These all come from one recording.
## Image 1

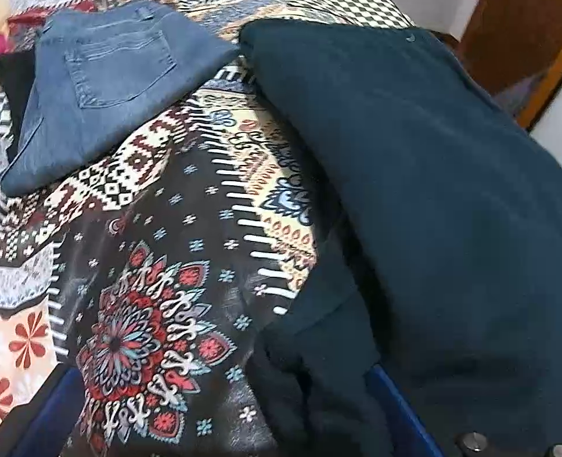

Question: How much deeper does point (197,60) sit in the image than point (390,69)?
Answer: 7.3 cm

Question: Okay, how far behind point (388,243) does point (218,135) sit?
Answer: 8.9 cm

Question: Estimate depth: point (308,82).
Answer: 20.4 cm

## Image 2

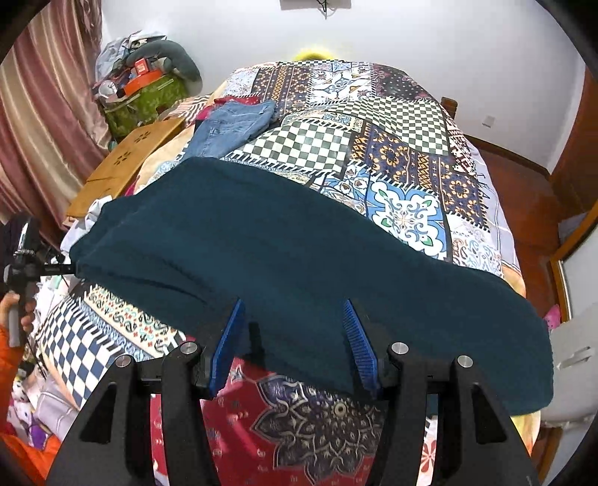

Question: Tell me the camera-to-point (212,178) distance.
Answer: 27.4 cm

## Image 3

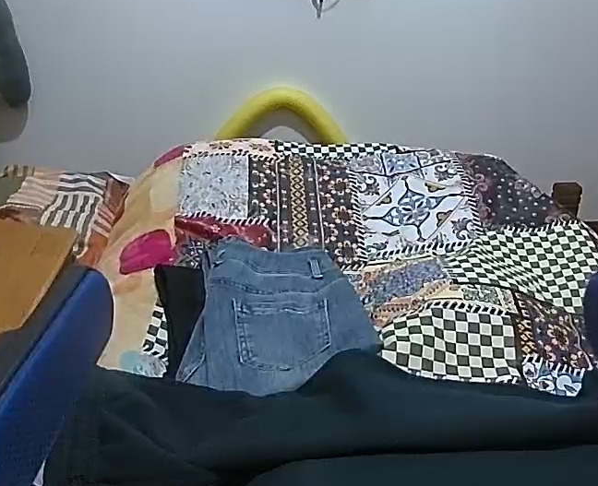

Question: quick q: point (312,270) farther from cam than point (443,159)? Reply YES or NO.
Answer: NO

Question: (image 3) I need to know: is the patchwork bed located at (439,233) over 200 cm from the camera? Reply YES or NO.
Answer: NO

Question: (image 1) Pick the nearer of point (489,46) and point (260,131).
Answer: Point (260,131)

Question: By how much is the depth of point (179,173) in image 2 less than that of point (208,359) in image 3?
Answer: 33.0 cm

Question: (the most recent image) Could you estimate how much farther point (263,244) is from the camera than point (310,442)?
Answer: 48.6 cm

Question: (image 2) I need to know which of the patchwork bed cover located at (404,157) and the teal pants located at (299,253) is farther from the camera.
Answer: The patchwork bed cover

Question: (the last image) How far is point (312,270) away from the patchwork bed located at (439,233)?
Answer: 24.0 cm

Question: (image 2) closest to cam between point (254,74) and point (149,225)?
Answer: Point (149,225)

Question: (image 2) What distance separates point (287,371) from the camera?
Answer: 14.0 cm

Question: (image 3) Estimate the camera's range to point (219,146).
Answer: 105.6 cm

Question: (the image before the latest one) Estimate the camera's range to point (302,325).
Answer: 16.1 cm

